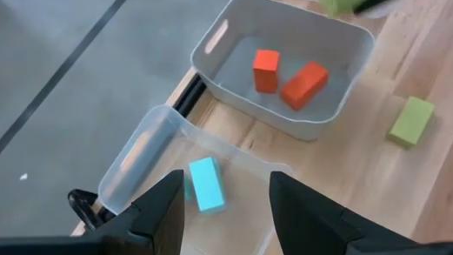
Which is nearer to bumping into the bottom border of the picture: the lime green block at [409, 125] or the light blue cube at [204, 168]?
the light blue cube

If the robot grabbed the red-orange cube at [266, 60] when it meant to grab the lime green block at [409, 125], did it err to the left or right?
left

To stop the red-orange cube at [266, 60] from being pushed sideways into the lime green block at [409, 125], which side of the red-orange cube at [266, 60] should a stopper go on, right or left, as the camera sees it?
right

